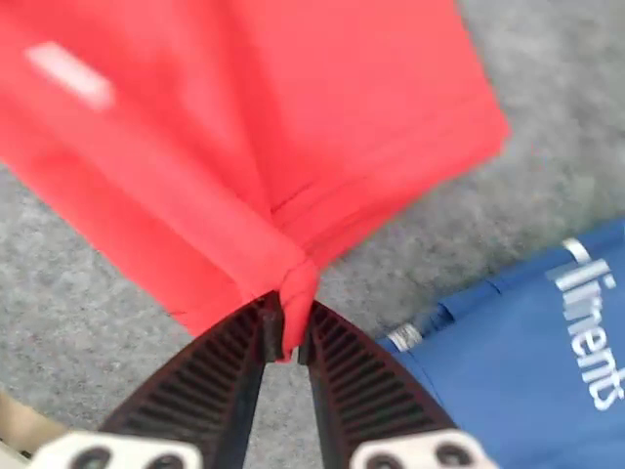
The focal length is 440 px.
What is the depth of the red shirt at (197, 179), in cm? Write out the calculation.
Physical span ≈ 14.7 cm
Opposite edges: (21, 179), (442, 179)
Apparent span = 442 - 21 = 421 px
Distance from the camera = focal length × physical span / apparent span = 440 × 14.7 / 421 = 15.4 cm
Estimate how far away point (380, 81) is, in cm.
14.8
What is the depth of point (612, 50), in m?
0.159
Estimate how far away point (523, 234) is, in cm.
18.3
